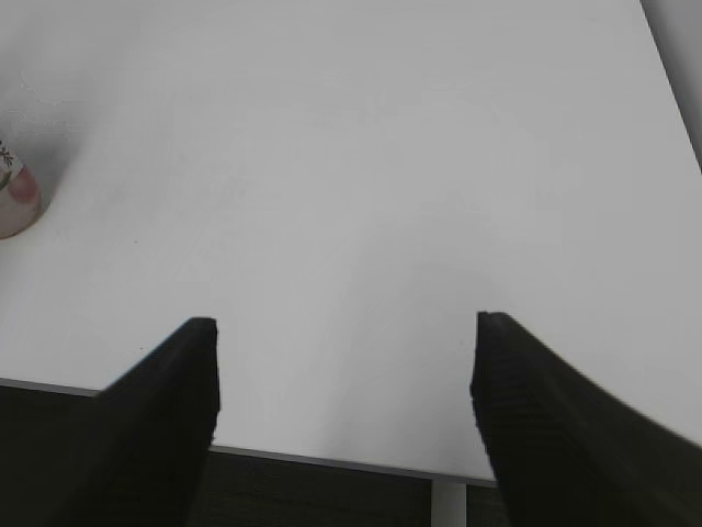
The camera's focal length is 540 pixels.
the bottle at (x=20, y=197) offset from gripper (L/R) (m; count right as positive):
-0.230
the bottle at (x=20, y=197) depth along approach from the fingertips (m):
0.274
